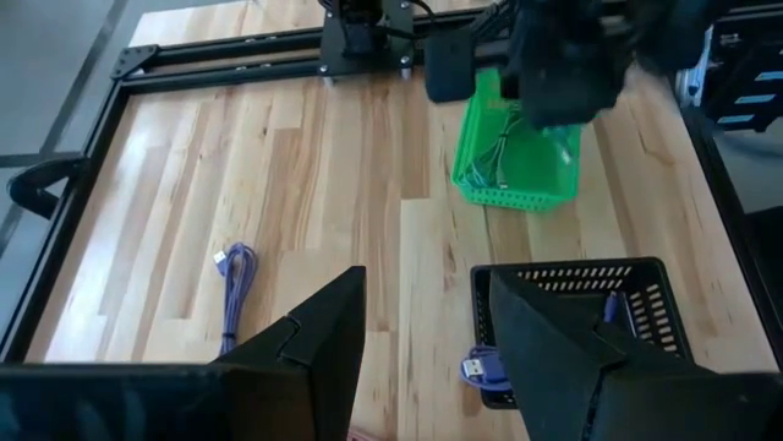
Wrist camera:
Q1. what depth is the green basket located at (x=542, y=178) at
A1. 396 mm

Q2. Current distance from fingertips to the black basket located at (x=582, y=281)?
A2. 298 mm

Q3. what's the side-to-side gap from the fingers to the green basket located at (x=542, y=178)
A3. right: 138 mm

